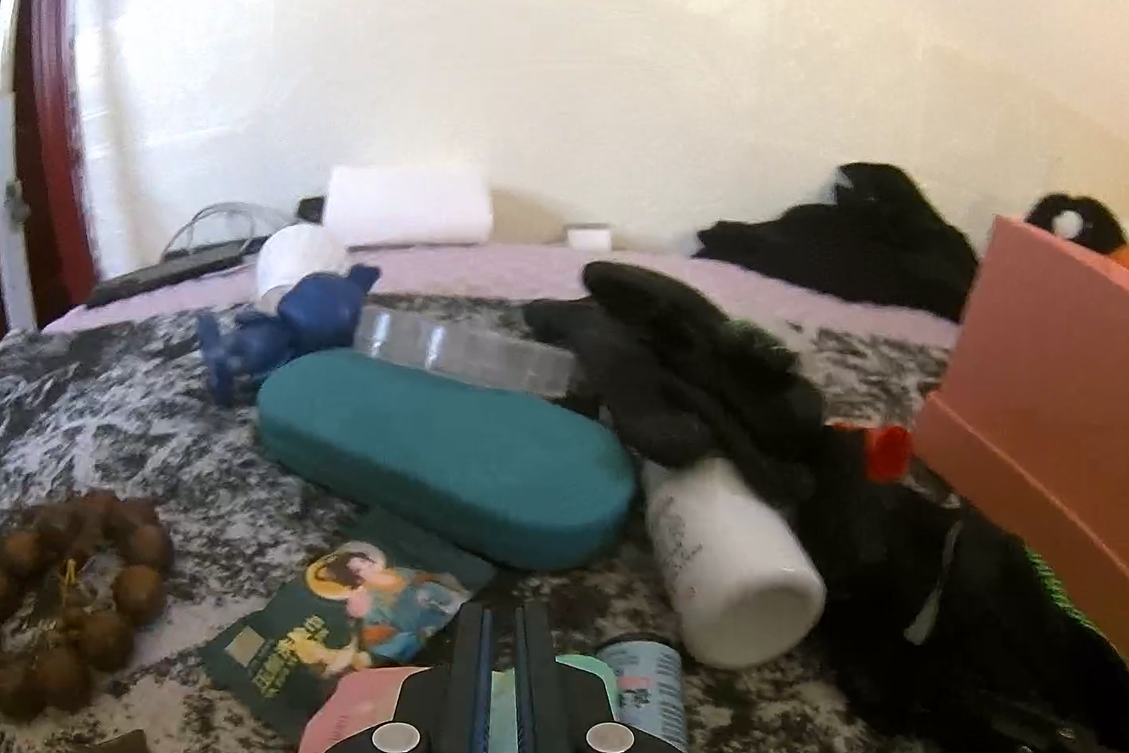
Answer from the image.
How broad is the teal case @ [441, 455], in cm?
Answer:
roughly 5.8 centimeters
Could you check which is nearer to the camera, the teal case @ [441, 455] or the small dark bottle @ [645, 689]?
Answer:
the small dark bottle
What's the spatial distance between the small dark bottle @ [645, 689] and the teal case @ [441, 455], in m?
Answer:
roughly 0.102 meters
